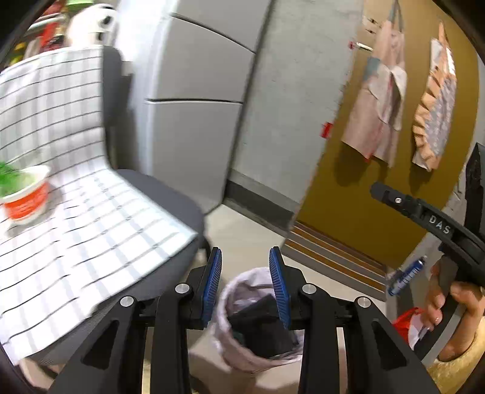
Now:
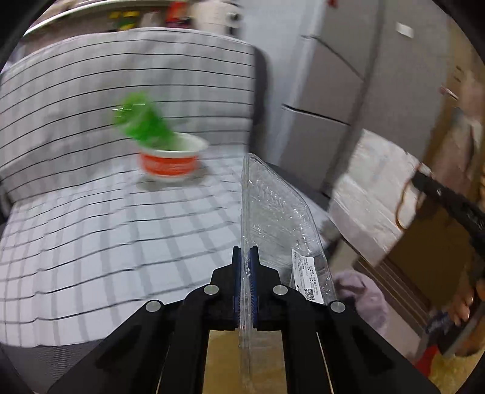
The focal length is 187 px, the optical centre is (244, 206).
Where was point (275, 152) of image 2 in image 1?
[146, 153]
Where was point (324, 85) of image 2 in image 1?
[192, 65]
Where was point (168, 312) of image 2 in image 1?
on the gripper
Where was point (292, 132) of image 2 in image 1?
[158, 126]
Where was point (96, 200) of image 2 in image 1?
out of view
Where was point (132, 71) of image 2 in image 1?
out of view
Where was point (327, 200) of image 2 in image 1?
[181, 198]
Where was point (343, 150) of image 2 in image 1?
[241, 132]
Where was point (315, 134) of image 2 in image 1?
[192, 121]
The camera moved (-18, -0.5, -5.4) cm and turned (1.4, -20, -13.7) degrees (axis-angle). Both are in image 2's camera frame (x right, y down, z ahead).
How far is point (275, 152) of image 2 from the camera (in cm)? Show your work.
Same point in image 1: (146, 153)
Lens distortion: too large to triangulate
Depth by eye ≈ 64.1 cm
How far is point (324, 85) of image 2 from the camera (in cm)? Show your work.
Same point in image 1: (192, 65)
Lens distortion: too large to triangulate
Depth by eye ≈ 51.7 cm
